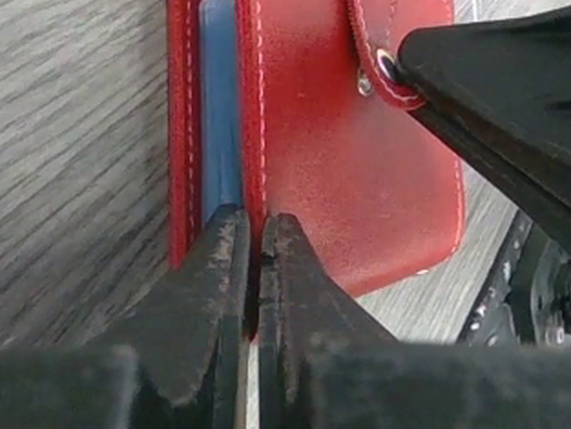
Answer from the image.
Which is nearer in depth, the spot at pixel <93, 225> or the spot at pixel <568, 72>? Format: JSON
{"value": "spot at pixel <93, 225>"}

Which is farther from the spot the photo was taken from, the spot at pixel <431, 296> or the spot at pixel <557, 212>? Format: JSON
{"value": "spot at pixel <431, 296>"}

Where along the depth axis is the spot at pixel <254, 256>, counting from the camera in centimeters? Roughly is fine. Format: JSON
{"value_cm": 13}

How far off is the spot at pixel <254, 256> from the spot at pixel <431, 296> in centimeters? Roughly is fine. Format: JSON
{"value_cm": 14}

